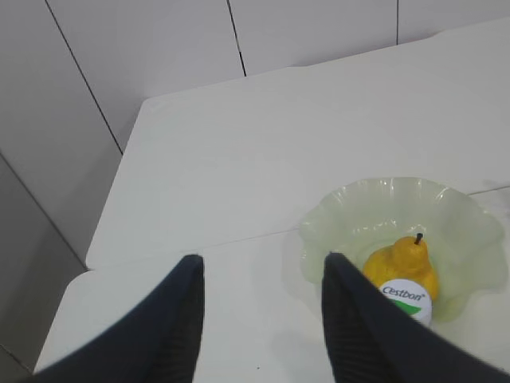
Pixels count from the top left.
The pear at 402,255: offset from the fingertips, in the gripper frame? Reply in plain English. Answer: The TCP reaches the pear at 402,255 after a tool-frame translation of 141 mm right, 136 mm down and 233 mm forward.
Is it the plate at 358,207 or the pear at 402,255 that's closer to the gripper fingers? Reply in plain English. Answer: Between the plate at 358,207 and the pear at 402,255, my fingertips are closest to the pear.
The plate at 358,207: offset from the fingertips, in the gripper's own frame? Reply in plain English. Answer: In gripper coordinates, the offset from the fingertips to the plate at 358,207 is 132 mm right, 149 mm down and 370 mm forward.
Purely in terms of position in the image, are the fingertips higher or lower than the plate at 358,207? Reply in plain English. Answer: In the image, the fingertips appear lower than the plate at 358,207.
